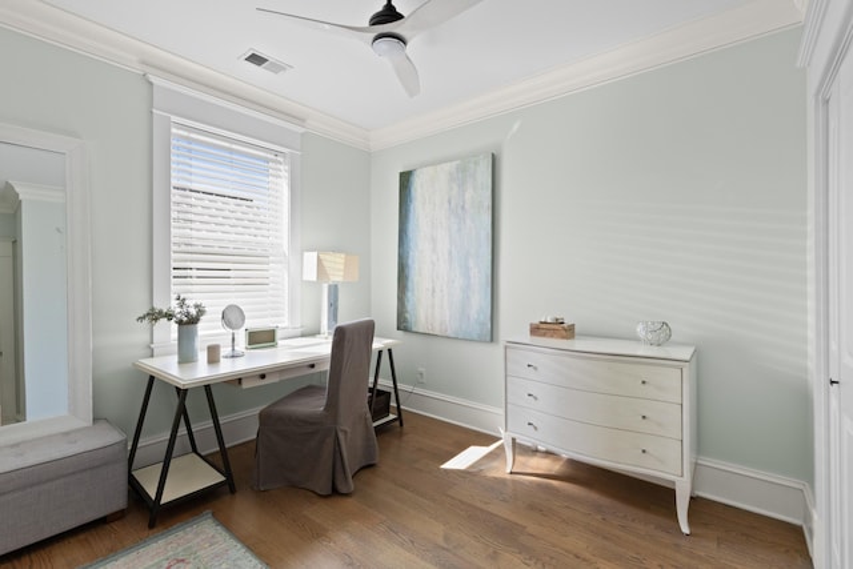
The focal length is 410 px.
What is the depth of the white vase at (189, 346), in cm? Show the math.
Endpoints: (187, 323), (187, 363)
Actual size ≈ 23.7 cm
Apparent size = 363 − 323 = 40 px
Depth = focal length × actual size ÷ apparent size = 410 × 23.7 ÷ 40 = 242.9 cm
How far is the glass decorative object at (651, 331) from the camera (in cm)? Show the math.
Endpoints: (636, 332), (671, 332)
Actual size ≈ 19.7 cm
Apparent size = 671 − 636 = 35 px
Depth = focal length × actual size ÷ apparent size = 410 × 19.7 ÷ 35 = 230.8 cm
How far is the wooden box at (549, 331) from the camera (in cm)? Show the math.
Endpoints: (529, 329), (575, 331)
Actual size ≈ 28.5 cm
Apparent size = √((575 − 529)² + (331 − 329)²) = 46 px
Depth = focal length × actual size ÷ apparent size = 410 × 28.5 ÷ 46 = 254.0 cm
